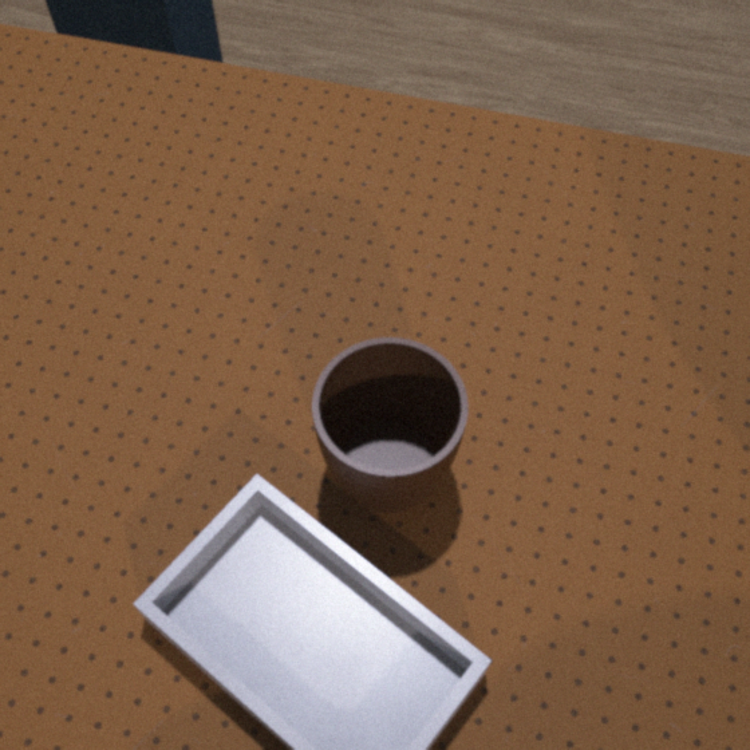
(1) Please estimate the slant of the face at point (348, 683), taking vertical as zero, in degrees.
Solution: ~90°
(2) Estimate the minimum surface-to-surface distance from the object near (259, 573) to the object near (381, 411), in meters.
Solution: ~0.015 meters
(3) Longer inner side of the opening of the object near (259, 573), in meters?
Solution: ~0.093 meters
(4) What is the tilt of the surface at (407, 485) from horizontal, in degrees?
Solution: ~87°
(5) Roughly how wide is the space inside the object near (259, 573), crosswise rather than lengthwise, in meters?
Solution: ~0.051 meters
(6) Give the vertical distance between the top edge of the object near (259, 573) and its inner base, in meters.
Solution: ~0.014 meters
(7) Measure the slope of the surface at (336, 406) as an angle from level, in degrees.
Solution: ~83°
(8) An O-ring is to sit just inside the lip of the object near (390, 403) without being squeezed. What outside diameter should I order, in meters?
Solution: ~0.046 meters
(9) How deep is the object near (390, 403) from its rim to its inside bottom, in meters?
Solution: ~0.047 meters
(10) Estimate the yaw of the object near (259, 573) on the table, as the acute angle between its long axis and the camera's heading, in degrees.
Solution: ~51°
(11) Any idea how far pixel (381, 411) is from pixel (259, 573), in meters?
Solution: ~0.074 meters
